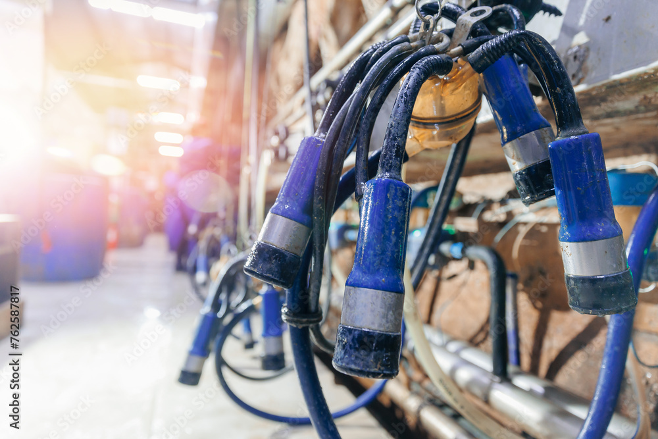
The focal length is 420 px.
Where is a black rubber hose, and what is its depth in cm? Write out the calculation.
Location: (334, 170)
Opposite edges: (316, 343), (403, 35)
Span in pixels = sqrt((403 - 316)^2 + (343 - 35)^2) = 320 px
Physical span ≈ 27.4 cm
Depth = focal length * physical span / span in pixels = 420 * 27.4 / 320 = 36.0 cm
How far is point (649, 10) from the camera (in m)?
0.42
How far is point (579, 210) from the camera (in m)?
0.30
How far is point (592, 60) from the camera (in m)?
0.46
